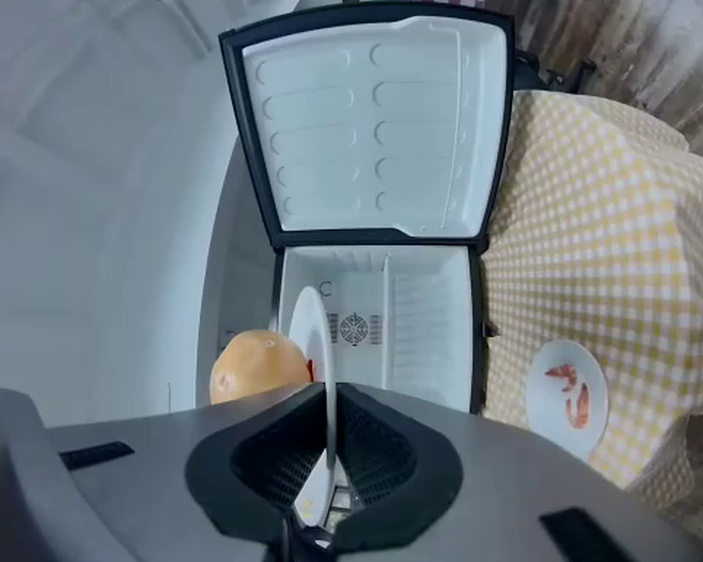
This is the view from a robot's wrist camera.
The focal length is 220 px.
How far is the spot at pixel (238,387) from me, looking through this camera in cm? roughly 10.7cm
From where this photo was taken, how far away is the spot at pixel (461,89) in cm? roughly 25.8cm
At what distance from the camera does the spot at pixel (168,183) appear in cm? roughly 163.0cm
